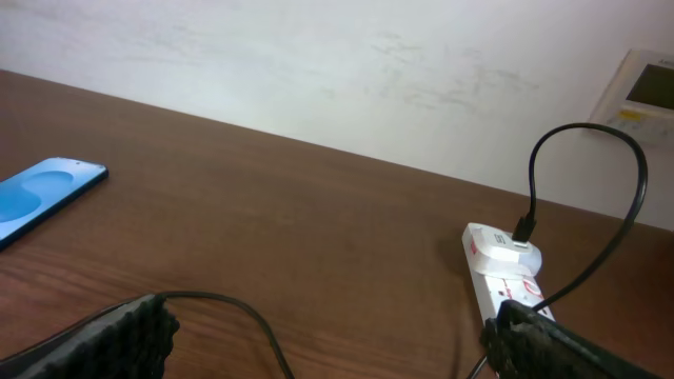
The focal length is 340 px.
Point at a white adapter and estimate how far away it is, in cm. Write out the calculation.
Location: (503, 259)
Edges: (471, 273), (540, 255)
Size in the image = √((540 - 471)² + (273 - 255)²) = 71 px
Physical size ≈ 7.4 cm
Depth = focal length × physical size / size in the image = 340 × 7.4 / 71 = 35.4 cm
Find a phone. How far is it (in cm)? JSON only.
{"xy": [38, 191], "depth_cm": 35.7}
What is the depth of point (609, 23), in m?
0.483
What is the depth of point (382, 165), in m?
0.610
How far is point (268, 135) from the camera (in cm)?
62.7
